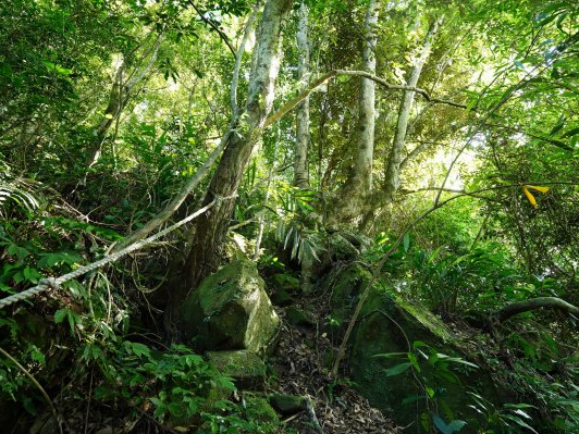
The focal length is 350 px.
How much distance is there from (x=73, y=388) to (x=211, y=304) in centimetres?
135

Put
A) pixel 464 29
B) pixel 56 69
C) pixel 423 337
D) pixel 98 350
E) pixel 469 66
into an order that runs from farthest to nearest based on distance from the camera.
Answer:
pixel 469 66, pixel 464 29, pixel 423 337, pixel 56 69, pixel 98 350

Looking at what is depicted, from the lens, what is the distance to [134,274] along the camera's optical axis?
314cm

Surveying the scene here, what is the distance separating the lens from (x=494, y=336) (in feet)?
13.5

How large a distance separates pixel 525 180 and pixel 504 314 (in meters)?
1.97

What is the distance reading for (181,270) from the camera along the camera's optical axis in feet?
12.0

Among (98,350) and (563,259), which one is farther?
(563,259)

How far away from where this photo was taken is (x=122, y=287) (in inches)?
117

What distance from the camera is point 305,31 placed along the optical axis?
6.84 m

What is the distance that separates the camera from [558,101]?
5.61 metres

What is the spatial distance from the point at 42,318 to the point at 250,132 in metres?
2.24

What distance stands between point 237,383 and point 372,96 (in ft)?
17.4

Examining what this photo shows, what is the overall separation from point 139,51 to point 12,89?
6989mm

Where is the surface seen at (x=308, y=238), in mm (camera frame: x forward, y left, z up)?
(4740, -252, -293)

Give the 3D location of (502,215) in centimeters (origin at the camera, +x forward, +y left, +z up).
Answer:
(603, -358, 2)

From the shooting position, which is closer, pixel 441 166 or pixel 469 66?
pixel 469 66

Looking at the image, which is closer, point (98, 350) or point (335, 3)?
point (98, 350)

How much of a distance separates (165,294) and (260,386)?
1355 millimetres

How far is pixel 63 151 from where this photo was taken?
372 cm

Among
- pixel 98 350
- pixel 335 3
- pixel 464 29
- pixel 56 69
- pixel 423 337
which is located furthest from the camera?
pixel 464 29

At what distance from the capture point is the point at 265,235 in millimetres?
5768

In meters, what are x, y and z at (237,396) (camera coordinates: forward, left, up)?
(2.72, 0.40, -1.39)

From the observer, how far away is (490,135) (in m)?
5.58
